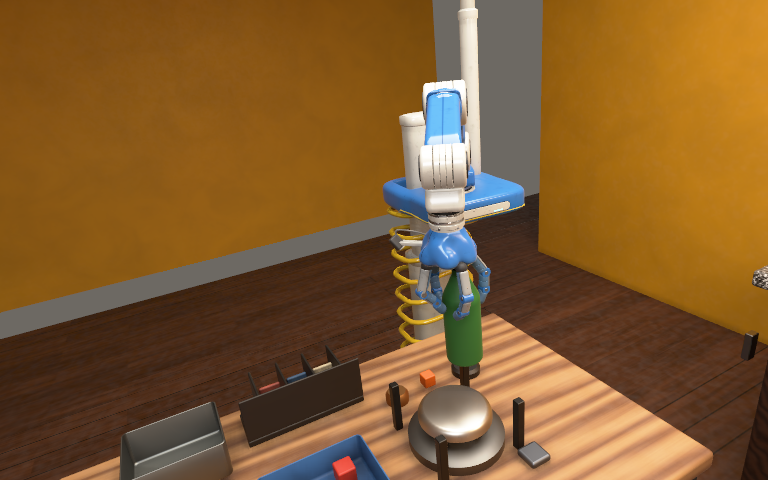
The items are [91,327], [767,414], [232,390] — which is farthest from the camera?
[91,327]

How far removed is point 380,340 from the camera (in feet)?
9.281

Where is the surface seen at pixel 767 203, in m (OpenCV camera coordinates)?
(1.846, -0.176, 2.274)

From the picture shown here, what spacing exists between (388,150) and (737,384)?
11.544 ft

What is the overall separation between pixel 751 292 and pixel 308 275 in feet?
9.384

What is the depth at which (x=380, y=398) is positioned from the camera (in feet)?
3.516

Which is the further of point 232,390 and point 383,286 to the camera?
point 383,286

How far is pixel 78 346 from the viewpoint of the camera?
3122 mm

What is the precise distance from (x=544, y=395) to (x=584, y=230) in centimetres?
256.6

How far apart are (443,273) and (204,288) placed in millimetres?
2782

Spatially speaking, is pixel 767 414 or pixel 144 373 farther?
pixel 144 373

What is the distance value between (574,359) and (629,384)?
0.287 metres

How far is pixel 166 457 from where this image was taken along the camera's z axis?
96.5 cm

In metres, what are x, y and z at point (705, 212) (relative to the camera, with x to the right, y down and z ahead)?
(1.734, -0.148, 2.547)

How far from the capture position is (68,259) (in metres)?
3.854

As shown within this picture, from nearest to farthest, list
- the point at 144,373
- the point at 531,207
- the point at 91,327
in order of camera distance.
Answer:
the point at 144,373 → the point at 91,327 → the point at 531,207

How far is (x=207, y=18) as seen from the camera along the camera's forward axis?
382.4cm

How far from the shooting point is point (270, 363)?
2.721m

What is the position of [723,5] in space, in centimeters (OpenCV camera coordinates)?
(160.6, -110.9, 223.4)

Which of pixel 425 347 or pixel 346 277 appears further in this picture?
pixel 346 277

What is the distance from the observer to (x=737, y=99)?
2279mm

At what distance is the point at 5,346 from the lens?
3221mm

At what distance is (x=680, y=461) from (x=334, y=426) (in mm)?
652
